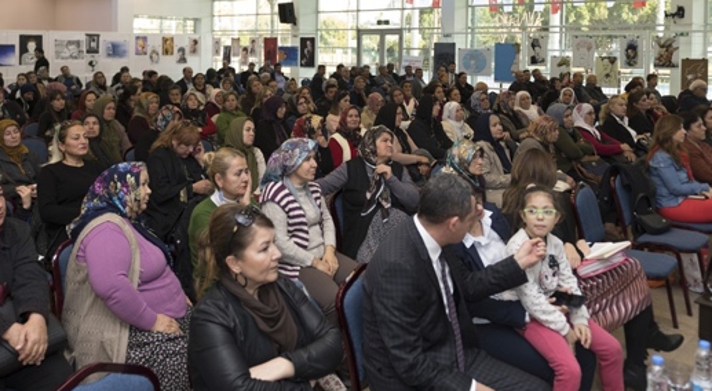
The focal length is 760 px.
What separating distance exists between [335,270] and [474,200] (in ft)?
5.62

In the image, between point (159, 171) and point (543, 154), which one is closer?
point (543, 154)

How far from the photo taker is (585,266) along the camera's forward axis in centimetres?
397

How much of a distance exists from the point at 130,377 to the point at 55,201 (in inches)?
112

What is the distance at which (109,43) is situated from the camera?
2132 cm

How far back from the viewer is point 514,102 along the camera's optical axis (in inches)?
462

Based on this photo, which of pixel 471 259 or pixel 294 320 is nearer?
pixel 294 320

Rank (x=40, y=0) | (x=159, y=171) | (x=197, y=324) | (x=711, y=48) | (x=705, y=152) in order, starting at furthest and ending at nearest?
(x=40, y=0), (x=711, y=48), (x=705, y=152), (x=159, y=171), (x=197, y=324)

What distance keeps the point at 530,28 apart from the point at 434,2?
3153mm

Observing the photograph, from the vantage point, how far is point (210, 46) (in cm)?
2737

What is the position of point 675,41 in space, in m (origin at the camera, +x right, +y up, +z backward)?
(6.67, 3.21, -16.07)

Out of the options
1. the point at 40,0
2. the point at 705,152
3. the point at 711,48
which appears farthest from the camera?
the point at 40,0

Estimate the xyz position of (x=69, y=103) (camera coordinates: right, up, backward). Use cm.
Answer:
(-395, 126, -1039)

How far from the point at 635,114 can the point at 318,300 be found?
670cm

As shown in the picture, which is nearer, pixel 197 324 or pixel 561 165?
pixel 197 324

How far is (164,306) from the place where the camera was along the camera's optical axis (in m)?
3.47

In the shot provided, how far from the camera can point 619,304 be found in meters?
3.96

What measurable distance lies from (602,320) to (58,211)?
3221 mm

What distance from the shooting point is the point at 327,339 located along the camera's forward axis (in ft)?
9.08

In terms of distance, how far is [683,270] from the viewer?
18.5ft

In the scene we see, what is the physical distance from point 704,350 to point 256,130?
6.36 metres

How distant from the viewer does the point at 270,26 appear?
2603cm

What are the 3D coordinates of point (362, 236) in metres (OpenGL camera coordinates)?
(0.04, -0.26, -4.98)
